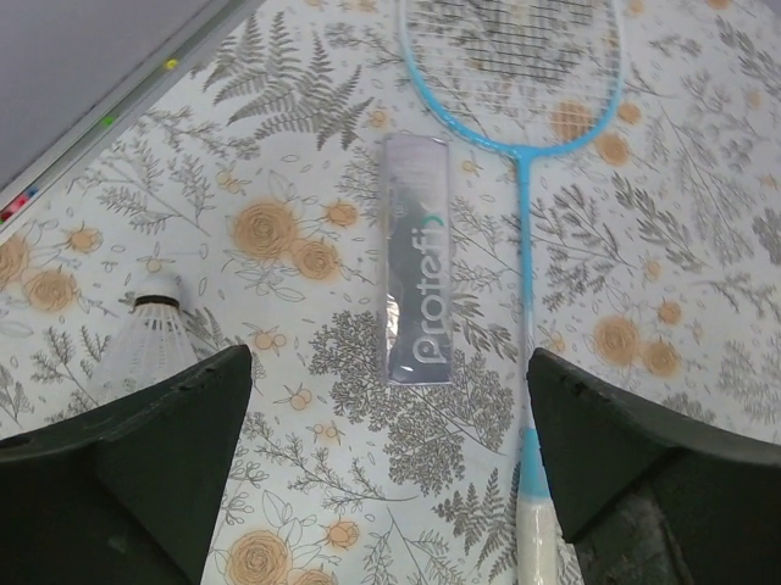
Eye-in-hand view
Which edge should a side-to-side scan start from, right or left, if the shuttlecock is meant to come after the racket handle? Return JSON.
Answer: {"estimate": "right"}
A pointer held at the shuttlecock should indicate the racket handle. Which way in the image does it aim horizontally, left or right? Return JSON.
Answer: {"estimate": "right"}
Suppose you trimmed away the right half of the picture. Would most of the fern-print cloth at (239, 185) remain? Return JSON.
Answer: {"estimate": "yes"}
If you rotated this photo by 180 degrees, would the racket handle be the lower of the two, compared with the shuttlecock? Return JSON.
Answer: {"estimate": "no"}
